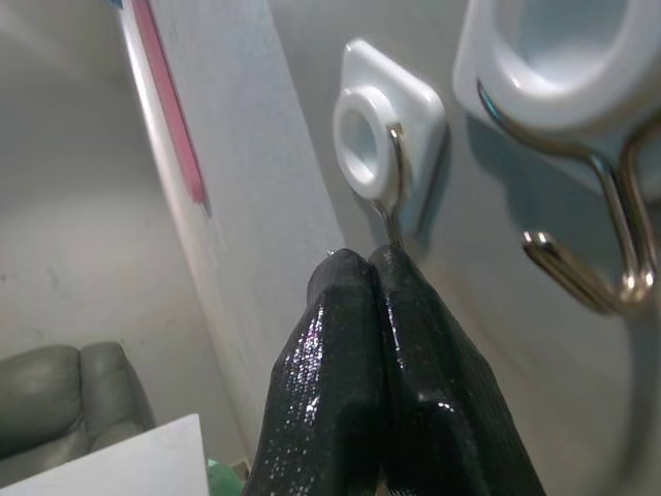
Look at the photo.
Please tell me the depth of the surface at (x=273, y=138) as seen from the camera. (in cm) Answer: Somewhere near 21.5 cm.
Do you think the surface at (x=563, y=318) or the surface at (x=380, y=90) is closer to the camera? Answer: I'd say the surface at (x=563, y=318).
Along the viewing direction, how far away is the surface at (x=247, y=172) (cm)? Answer: Depth: 29.0 cm.
Measure how far the surface at (x=556, y=398) and the surface at (x=584, y=388) are from each other. (in cm) Answer: Just about 0.8 cm.
Is the surface at (x=584, y=388) in excess of 13 cm from the lens? Answer: No
